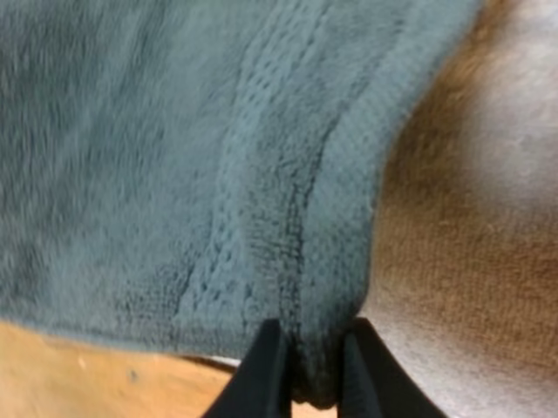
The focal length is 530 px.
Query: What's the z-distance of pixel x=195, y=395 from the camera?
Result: 27.1 cm.
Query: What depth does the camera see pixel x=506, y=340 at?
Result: 14.3 cm.
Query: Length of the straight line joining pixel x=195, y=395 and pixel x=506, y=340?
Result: 17.5 cm.
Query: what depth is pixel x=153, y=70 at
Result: 16.6 cm.
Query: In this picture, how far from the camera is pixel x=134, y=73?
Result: 16.9 cm.
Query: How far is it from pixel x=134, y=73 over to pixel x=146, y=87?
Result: 0.7 cm.
